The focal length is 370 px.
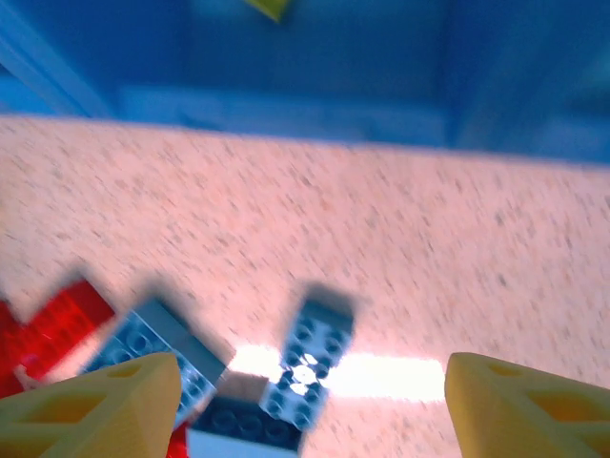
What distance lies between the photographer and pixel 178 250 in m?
0.219

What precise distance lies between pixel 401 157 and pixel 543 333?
0.380ft

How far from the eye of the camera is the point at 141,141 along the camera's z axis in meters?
0.210

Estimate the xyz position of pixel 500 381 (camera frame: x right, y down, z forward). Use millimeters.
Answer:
(38, 29, 73)

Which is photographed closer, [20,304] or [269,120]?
[269,120]

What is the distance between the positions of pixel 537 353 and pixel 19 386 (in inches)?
12.90

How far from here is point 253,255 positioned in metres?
0.211

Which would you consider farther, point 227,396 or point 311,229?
point 227,396

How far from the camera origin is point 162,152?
209mm

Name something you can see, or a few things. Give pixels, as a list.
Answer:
- yellow-green scrap [267,8]

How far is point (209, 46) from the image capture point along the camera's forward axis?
189mm

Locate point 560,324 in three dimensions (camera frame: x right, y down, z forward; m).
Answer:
(0.129, 0.047, 0.187)

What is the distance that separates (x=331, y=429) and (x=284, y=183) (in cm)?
15.0

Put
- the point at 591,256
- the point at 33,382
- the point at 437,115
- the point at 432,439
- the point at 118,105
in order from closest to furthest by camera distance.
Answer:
1. the point at 437,115
2. the point at 118,105
3. the point at 591,256
4. the point at 432,439
5. the point at 33,382

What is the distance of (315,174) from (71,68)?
112 millimetres

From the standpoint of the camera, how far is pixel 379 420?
21.7cm

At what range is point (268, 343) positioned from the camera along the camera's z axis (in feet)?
0.723

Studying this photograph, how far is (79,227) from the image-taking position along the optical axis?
0.229 meters
